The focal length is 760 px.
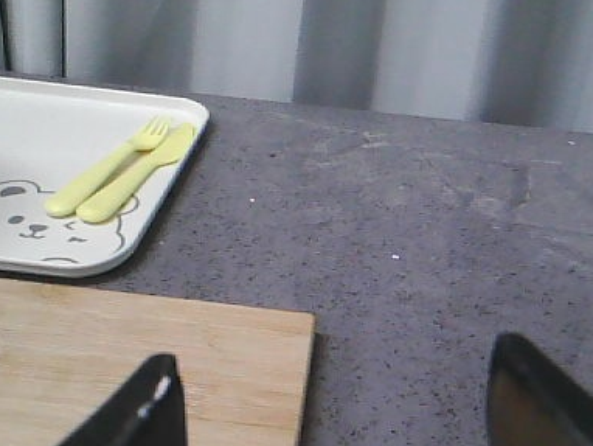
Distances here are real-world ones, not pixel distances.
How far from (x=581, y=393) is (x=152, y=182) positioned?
48.6cm

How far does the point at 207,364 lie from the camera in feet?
1.25

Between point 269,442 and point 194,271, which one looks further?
point 194,271

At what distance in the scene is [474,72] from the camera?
706 millimetres

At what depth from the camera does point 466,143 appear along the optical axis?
667mm

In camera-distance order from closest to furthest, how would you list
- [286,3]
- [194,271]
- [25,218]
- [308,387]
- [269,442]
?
[269,442] < [308,387] < [194,271] < [25,218] < [286,3]

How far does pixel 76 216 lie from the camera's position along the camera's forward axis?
513mm

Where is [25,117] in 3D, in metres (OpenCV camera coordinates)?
(-0.222, -0.087, 0.638)

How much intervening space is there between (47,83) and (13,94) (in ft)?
0.10

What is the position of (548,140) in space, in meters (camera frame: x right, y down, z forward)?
(0.228, -0.074, 0.681)

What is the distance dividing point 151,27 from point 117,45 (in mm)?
37

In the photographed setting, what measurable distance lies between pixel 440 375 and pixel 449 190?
214 millimetres

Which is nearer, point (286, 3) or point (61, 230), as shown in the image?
point (61, 230)

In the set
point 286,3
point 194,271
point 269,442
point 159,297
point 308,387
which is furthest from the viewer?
point 286,3

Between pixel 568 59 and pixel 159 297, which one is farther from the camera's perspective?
pixel 568 59

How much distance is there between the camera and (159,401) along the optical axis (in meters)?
0.10

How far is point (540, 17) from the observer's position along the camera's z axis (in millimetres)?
691

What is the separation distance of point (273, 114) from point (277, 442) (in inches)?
15.78

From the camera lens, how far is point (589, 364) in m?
0.42

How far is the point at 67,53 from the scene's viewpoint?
739mm

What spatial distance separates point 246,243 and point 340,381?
0.14 meters

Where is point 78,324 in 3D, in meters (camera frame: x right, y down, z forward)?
(-0.111, 0.051, 0.400)

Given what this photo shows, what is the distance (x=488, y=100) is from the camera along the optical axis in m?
0.72
